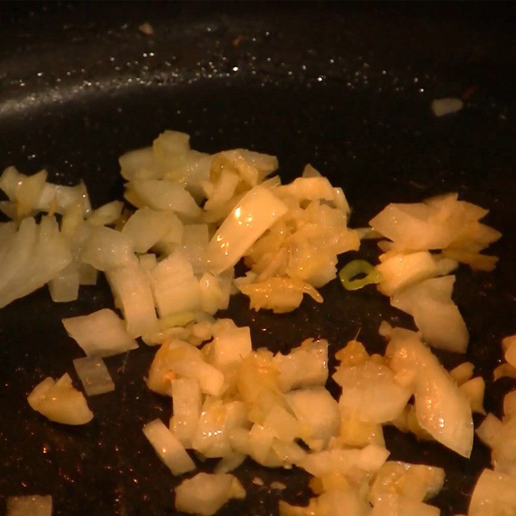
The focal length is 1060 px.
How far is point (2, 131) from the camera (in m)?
0.214
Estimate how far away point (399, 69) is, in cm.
22.4
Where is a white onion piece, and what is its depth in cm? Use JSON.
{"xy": [433, 393], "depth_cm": 17.2}
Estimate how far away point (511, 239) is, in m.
0.198
